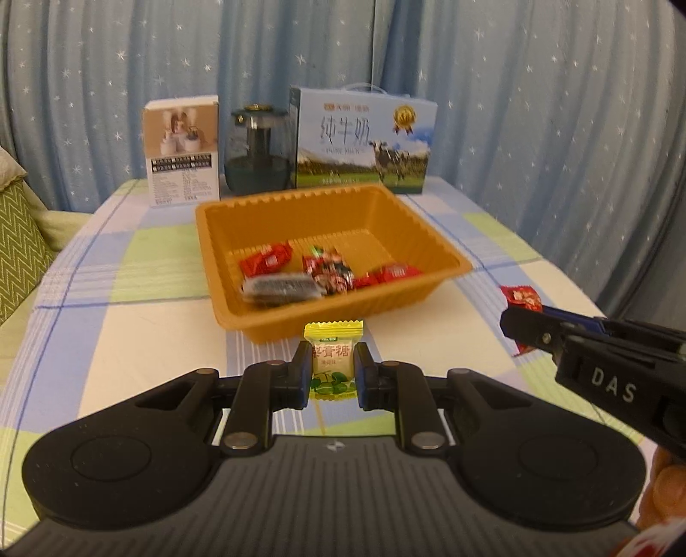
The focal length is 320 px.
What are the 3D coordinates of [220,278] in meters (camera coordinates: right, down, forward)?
(-0.102, 0.006, 0.275)

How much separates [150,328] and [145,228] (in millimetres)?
230

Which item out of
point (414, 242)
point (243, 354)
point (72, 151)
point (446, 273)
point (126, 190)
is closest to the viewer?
point (243, 354)

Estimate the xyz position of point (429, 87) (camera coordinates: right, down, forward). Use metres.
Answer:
(0.235, -0.454, 0.672)

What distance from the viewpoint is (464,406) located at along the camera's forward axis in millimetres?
75

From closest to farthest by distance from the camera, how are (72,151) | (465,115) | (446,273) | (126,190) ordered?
(446,273), (126,190), (465,115), (72,151)

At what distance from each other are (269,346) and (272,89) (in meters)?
0.714

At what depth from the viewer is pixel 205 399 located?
0.079m

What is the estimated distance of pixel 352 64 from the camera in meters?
0.611

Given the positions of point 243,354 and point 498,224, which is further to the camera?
point 498,224

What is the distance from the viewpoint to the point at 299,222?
43.2 cm

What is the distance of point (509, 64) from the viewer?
624 mm

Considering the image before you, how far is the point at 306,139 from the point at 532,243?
3.022ft

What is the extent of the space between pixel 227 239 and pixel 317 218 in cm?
12.7

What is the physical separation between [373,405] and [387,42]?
0.783 meters

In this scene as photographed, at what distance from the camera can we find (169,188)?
0.501m

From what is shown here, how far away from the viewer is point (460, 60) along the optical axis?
64.4 centimetres

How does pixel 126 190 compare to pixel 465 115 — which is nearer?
pixel 126 190

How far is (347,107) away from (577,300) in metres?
0.508

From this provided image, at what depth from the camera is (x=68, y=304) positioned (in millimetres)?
294

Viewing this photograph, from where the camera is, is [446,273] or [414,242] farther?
[414,242]

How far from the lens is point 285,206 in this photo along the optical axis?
0.414 m

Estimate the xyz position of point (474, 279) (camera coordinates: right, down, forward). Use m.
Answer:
(0.198, 0.011, 0.423)
